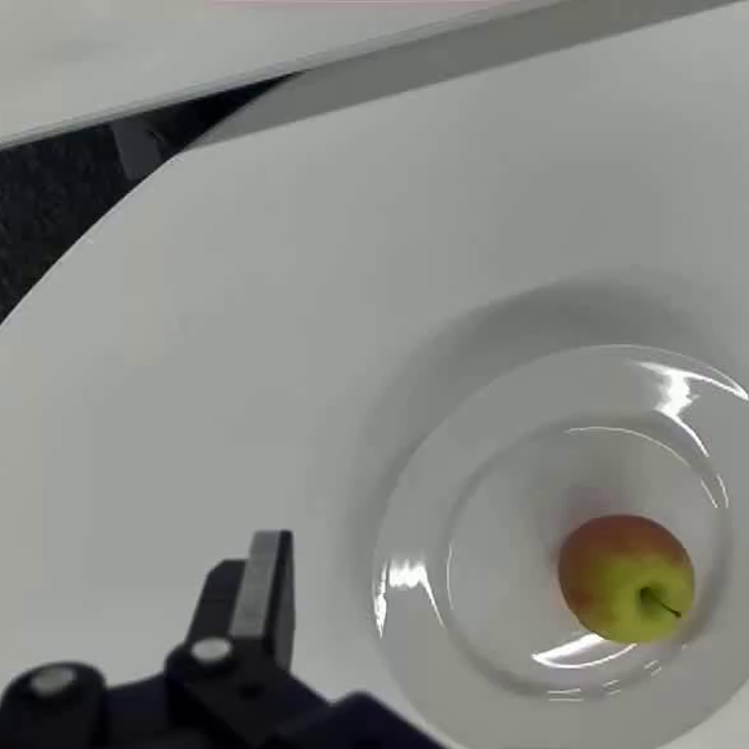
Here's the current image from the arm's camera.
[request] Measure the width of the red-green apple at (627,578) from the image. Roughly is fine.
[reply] roughly 7 cm
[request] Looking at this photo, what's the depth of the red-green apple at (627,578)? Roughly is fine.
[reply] roughly 43 cm
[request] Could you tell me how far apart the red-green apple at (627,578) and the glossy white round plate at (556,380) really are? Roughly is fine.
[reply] roughly 11 cm
